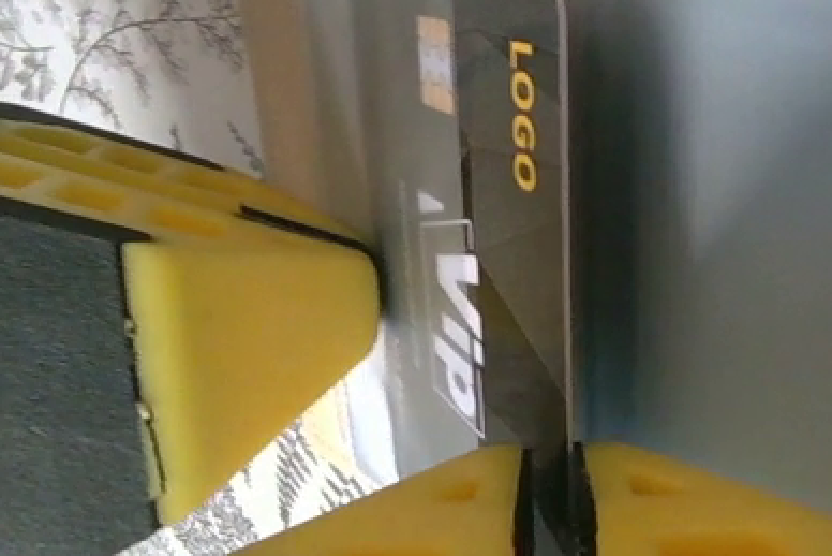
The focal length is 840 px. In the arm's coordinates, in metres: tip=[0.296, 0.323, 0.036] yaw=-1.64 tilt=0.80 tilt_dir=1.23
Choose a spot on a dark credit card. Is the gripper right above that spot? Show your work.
Dark credit card: pixel (483, 207)
Going straight down, the gripper lands at: (553, 481)
Error right in the image ≈ -0.012 m
Error up in the image ≈ 0.029 m
Image right, in the arm's axes = (cos(yaw), sin(yaw)) = (cos(-1.64), sin(-1.64)) = (-0.069, -0.998)
Image up, in the arm's axes = (-sin(yaw), cos(yaw)) = (0.998, -0.069)
Move = error right × image right + error up × image up = -0.012 × (-0.069, -0.998) + 0.029 × (0.998, -0.069) = (0.030, 0.010) m
New position = tip + move = (0.296, 0.323) + (0.030, 0.010) = (0.326, 0.333) m
Length of the move = √(0.030² + 0.010²) = 0.032 m
Lined up (within 0.02 m)? 0.032 ≥ 0.02, so no
